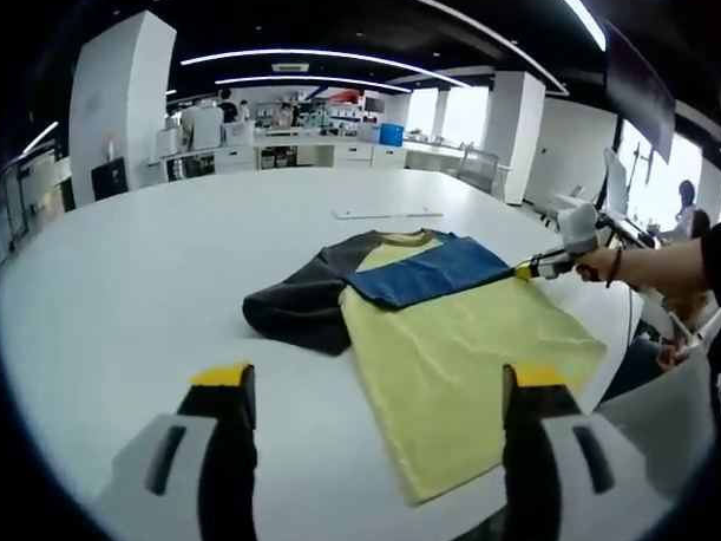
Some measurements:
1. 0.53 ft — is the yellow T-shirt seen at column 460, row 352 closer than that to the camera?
nope
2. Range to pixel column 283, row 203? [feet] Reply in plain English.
Looking through the camera, pixel column 283, row 203 is about 2.1 ft away.
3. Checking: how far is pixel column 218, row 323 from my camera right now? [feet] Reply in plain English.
Pixel column 218, row 323 sits 0.9 ft from the camera.
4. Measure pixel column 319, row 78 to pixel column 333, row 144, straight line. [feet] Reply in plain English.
From pixel column 319, row 78 to pixel column 333, row 144 it is 14.9 ft.
